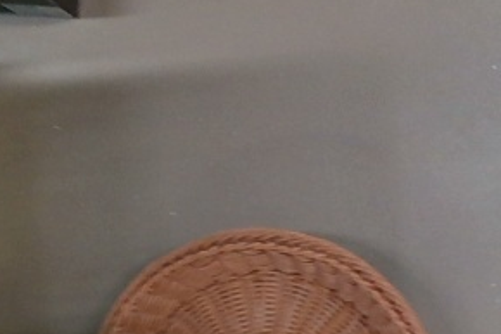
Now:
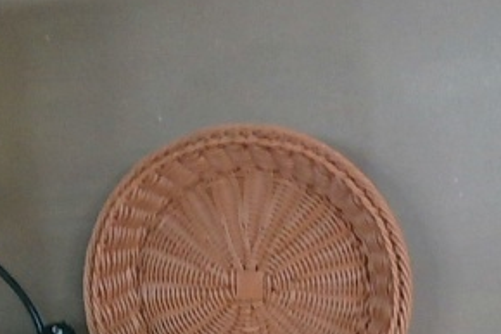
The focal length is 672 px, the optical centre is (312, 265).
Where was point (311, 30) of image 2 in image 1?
[337, 122]
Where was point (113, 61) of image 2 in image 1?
[124, 152]
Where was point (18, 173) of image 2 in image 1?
[22, 269]
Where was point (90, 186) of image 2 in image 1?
[98, 283]
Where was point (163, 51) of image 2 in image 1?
[178, 142]
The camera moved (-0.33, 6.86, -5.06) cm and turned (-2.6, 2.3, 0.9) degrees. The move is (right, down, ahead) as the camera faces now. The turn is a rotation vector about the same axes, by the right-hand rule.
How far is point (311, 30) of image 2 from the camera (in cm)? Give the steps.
Same point in image 1: (337, 122)
Lens distortion: small
Without the rotation = (337, 122) rotated by (2.6, -2.3, -0.9) degrees = (308, 90)
Shift in y = 90 − 30 = 60 px
Pixels from centre = 90 − 265 = -175 px
Depth = (focal length × move down − pixels from centre × move ahead) / shift = (672 × 6.86 − (-175) × (-5.06)) / 60 = (4609.92 − 885.5) / 60 = 3724.42 / 60 = 62.1 cm
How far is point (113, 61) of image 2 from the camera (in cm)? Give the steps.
Same point in image 1: (124, 152)
Lens distortion: small
Without the rotation = (124, 152) rotated by (2.6, -2.3, -0.9) degrees = (91, 122)
Shift in y = 122 − 61 = 61 px
Pixels from centre = 122 − 265 = -143 px
Depth = (focal length × move down − pixels from centre × move ahead) / shift = (672 × 6.86 − (-143) × (-5.06)) / 61 = (4609.92 − 723.58) / 61 = 3886.34 / 61 = 63.7 cm
